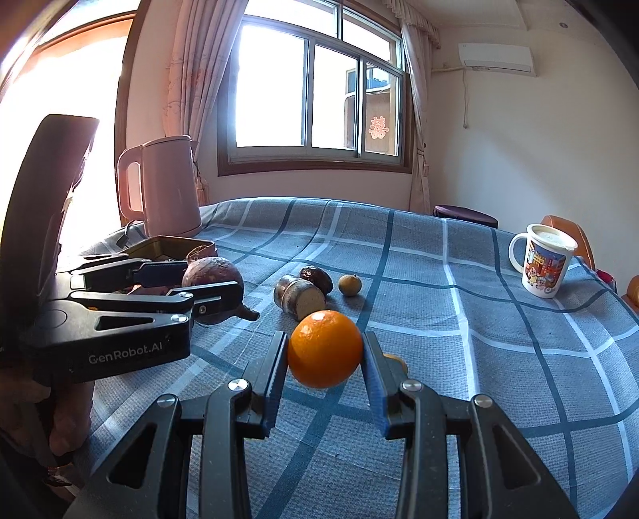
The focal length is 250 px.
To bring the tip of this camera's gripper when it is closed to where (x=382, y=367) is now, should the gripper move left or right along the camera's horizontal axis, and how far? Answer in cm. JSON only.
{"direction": "right", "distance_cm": 2.2}

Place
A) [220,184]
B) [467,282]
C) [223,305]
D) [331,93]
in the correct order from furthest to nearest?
[331,93], [220,184], [467,282], [223,305]

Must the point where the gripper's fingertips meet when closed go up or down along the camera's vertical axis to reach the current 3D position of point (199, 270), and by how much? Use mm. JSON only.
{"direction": "up", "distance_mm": 39}

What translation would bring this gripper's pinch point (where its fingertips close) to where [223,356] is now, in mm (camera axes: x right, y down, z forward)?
(-83, 32, 56)

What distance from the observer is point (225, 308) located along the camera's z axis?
0.476ft

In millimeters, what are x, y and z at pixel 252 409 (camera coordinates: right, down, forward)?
(-22, 43, 68)

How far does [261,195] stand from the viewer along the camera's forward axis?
132.6cm

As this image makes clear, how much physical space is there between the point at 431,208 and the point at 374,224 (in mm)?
2314

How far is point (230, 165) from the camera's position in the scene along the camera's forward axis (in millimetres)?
1143

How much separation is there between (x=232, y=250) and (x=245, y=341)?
9.33 inches

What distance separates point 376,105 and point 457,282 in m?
2.132

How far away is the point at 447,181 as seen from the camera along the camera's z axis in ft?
7.219

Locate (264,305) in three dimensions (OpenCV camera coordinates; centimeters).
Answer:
(-6.2, 3.3, 25.7)

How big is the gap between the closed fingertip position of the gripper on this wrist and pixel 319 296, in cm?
10.6

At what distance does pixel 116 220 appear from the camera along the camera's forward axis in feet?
2.866

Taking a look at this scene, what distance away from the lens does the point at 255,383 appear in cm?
7.8

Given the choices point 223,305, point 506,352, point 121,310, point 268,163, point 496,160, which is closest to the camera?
point 121,310

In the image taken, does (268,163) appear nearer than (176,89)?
No

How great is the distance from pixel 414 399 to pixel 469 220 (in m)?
1.992

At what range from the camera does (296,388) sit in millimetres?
162

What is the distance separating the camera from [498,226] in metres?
1.918

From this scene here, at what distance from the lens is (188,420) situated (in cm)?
6.0

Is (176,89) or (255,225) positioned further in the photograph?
(176,89)

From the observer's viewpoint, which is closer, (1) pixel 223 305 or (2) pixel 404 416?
(2) pixel 404 416

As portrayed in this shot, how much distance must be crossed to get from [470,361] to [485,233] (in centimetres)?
31.7

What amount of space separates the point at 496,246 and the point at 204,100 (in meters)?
1.217

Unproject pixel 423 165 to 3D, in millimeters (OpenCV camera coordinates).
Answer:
(999, -1075, 2100)
